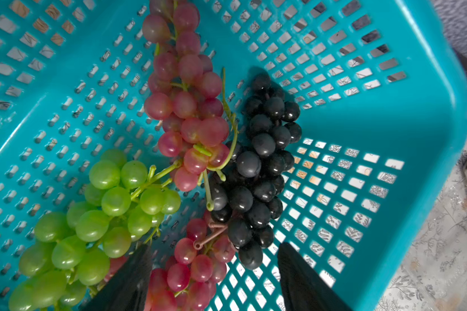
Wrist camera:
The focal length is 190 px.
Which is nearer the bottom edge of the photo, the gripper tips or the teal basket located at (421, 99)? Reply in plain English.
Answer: The gripper tips are closer to the bottom edge than the teal basket located at (421, 99).
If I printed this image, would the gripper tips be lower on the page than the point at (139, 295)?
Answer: No.
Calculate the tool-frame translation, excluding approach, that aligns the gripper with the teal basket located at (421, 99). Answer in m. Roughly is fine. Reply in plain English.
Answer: The sideways and vertical offset from the gripper's axis to the teal basket located at (421, 99) is 0.13 meters right and 0.06 meters up.
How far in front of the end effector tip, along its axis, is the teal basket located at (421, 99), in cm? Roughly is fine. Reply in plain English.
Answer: The forward distance from the fingertips along the tool axis to the teal basket located at (421, 99) is 6 centimeters.
